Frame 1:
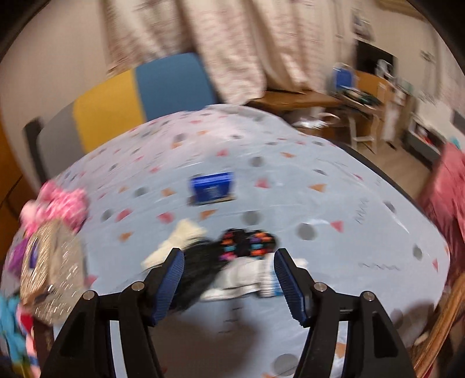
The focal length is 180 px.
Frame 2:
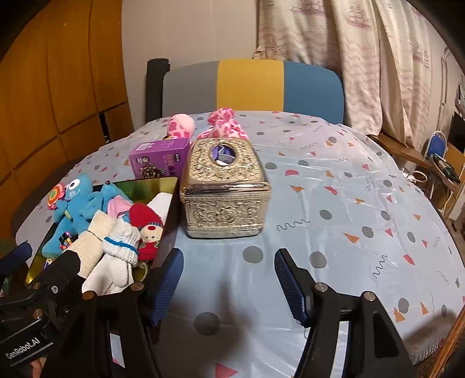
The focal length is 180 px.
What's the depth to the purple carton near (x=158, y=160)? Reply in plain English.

From the look of it, the purple carton near (x=158, y=160) is 314 mm from the camera.

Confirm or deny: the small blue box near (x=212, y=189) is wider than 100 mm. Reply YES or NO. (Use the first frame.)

NO

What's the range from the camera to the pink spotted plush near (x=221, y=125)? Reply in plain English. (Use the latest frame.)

Measured from the camera, the pink spotted plush near (x=221, y=125) is 331 mm away.

